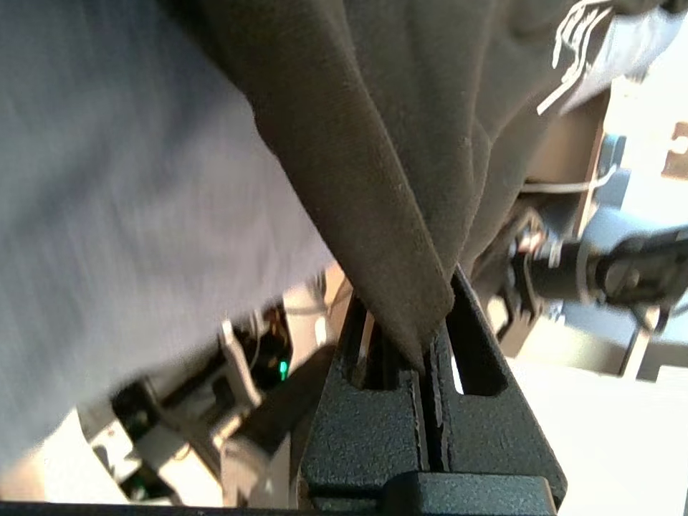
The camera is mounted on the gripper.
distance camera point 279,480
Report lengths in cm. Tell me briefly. Looks like 36.4 centimetres.
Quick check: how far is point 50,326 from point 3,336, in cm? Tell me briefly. ~1.2 centimetres
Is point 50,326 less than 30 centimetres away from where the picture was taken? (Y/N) Y
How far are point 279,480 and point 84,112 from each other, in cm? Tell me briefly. roughly 32.5 centimetres
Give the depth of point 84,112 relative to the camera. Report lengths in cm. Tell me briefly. Roughly 11.7 centimetres from the viewpoint.
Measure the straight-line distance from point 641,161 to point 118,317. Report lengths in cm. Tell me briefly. Roughly 147.8 centimetres.
